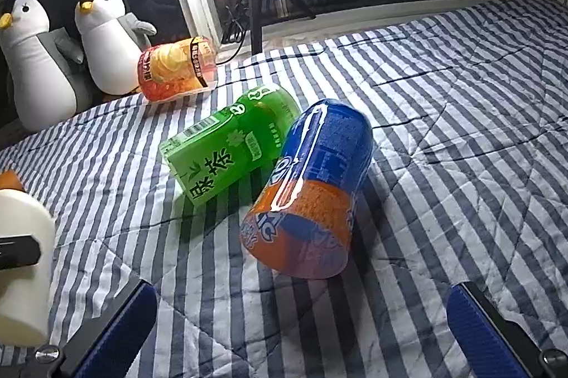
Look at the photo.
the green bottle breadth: 5.9 centimetres
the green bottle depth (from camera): 26.9 centimetres
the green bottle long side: 11.8 centimetres
